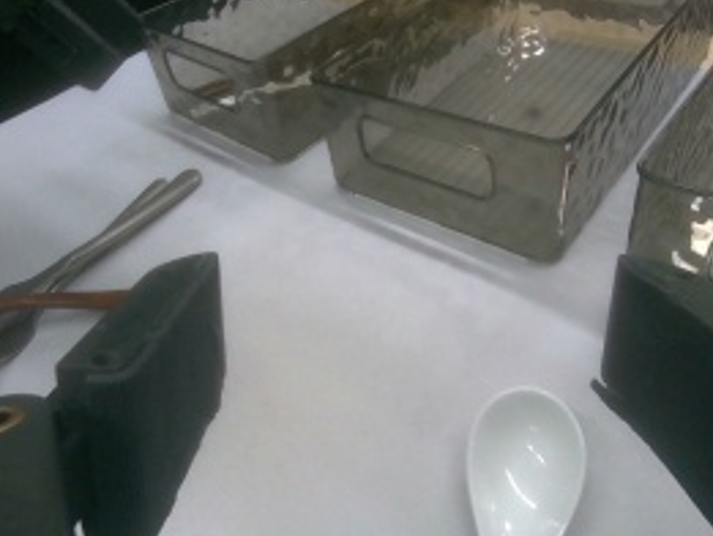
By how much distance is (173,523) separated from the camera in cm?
24.0

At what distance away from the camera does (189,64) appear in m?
0.411

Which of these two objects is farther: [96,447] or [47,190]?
[47,190]

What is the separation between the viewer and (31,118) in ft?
1.697

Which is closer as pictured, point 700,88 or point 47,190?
point 700,88

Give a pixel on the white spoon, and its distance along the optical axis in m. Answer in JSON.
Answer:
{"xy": [520, 477], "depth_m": 0.225}

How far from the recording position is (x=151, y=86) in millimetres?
528

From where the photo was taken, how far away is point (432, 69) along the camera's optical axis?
0.428m

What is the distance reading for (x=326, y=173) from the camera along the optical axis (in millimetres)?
395

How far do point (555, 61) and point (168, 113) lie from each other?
31.3cm

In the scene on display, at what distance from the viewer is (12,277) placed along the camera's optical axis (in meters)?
0.368

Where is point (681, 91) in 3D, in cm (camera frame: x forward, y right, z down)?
(39.2, 21.8, -11.8)

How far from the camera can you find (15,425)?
63 millimetres

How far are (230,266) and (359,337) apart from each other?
0.316 ft

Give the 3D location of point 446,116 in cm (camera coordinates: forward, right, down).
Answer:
(27.9, 4.3, -7.2)

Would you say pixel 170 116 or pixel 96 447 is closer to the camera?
pixel 96 447

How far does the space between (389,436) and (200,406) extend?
0.177 meters

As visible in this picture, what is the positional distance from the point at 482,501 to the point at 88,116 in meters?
0.453
